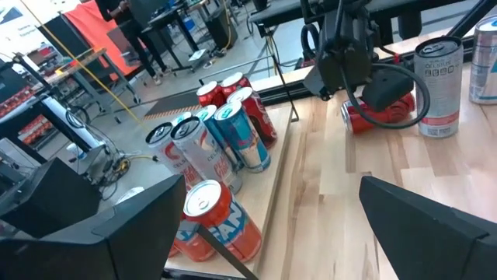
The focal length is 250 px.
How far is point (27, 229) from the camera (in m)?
1.863
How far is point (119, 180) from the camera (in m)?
2.629
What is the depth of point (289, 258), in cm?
38.1
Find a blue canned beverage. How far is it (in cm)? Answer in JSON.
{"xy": [230, 116], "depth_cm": 41.2}
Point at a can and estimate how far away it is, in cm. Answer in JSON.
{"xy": [439, 54], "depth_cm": 34.3}
